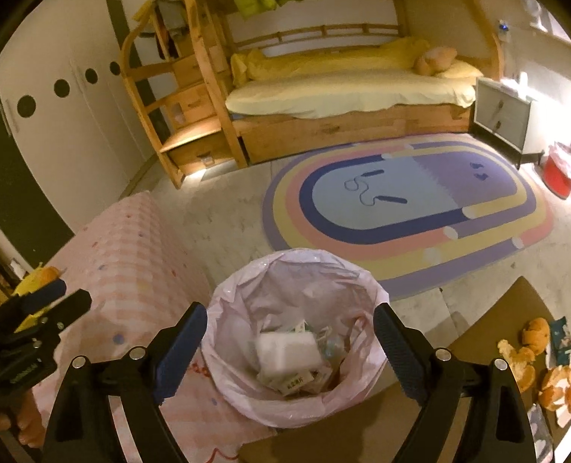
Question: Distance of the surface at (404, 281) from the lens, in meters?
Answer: About 0.570 meters

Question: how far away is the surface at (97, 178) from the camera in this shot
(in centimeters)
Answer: About 122.0 centimeters

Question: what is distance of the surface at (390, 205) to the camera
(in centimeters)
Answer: About 79.2 centimeters

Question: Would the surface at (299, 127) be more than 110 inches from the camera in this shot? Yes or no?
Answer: No

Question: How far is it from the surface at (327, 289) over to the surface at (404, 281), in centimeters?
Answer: About 31.3 centimeters

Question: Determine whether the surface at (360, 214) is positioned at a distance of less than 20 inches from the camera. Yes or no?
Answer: No

